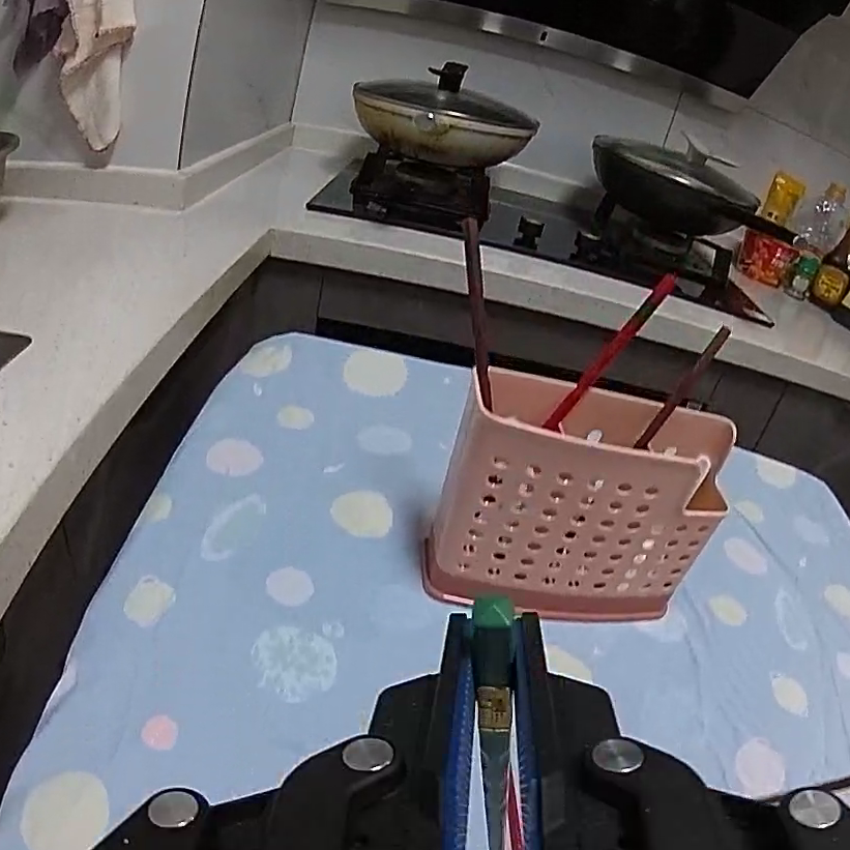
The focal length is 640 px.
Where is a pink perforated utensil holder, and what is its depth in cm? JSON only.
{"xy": [581, 528], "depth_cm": 38.4}
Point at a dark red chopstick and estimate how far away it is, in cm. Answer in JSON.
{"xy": [667, 286], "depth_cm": 37.1}
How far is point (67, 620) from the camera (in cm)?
37.2
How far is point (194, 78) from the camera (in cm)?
63.1
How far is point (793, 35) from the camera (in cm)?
91.0
